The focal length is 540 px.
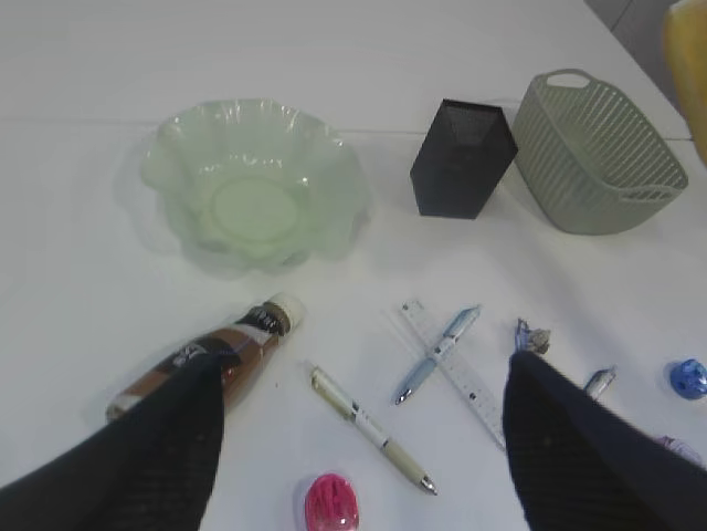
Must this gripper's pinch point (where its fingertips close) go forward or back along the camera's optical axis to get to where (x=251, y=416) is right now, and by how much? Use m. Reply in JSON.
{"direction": "forward", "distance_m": 0.319}

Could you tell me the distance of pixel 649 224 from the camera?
2.368ft

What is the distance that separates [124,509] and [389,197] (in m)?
0.572

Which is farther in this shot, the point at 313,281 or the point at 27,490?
the point at 313,281

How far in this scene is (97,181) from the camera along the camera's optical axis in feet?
1.782

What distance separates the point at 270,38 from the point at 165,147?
1.043 ft

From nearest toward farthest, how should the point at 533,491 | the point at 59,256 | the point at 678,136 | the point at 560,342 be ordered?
1. the point at 533,491
2. the point at 59,256
3. the point at 560,342
4. the point at 678,136

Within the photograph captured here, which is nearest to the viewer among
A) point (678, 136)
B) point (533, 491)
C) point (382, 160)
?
point (533, 491)

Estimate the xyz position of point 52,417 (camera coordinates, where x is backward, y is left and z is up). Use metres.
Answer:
(-0.404, 0.222, -0.125)

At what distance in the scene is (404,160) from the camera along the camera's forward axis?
68.0 cm

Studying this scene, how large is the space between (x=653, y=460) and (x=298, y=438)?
392mm

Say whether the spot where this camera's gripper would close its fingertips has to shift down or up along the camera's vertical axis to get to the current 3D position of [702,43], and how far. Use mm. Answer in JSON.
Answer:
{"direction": "up", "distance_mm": 170}

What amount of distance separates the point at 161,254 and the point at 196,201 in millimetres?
68

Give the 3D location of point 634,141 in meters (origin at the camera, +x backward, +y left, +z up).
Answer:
(-0.716, -0.366, 0.138)

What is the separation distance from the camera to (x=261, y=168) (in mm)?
606

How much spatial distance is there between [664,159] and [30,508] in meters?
0.750

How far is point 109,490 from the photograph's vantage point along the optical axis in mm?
70

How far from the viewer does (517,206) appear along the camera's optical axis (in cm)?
68.0

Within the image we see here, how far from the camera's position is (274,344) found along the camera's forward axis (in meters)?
0.455

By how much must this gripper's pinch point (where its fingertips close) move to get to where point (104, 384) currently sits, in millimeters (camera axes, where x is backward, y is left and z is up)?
(-307, 197, -75)

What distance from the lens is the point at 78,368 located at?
430mm

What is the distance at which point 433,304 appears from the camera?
0.553m

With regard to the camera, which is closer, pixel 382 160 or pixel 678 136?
pixel 382 160

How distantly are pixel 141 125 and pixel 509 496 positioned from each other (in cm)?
52.0

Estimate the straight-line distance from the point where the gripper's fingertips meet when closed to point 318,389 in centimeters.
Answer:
35.6

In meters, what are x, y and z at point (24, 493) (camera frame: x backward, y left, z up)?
(-0.069, 0.042, -0.031)
